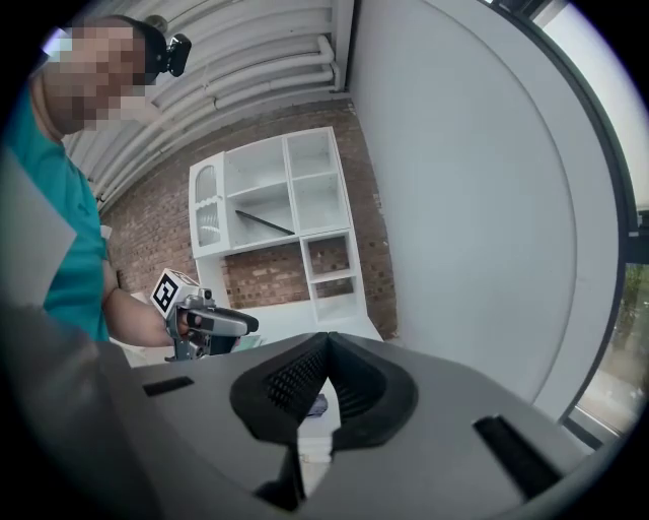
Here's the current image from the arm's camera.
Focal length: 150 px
Question: What distance is there between the point at x=460, y=178 and the point at x=386, y=160, in centimeters?
Answer: around 59.2 cm

Question: Estimate how far from the lens the point at x=338, y=301 is. I need it in centimeters.
Answer: around 104.7 cm

Question: Work out how far the point at x=460, y=178 is from the camera's viewpoint. I need it in centimeters.
Answer: around 36.8 cm

Question: Can you tell if the point at x=385, y=131 is more than 50 cm away from the camera? Yes or no?
Answer: yes

Question: How far back from the lens is the point at x=286, y=211, in centimeters?
Answer: around 101.2 cm

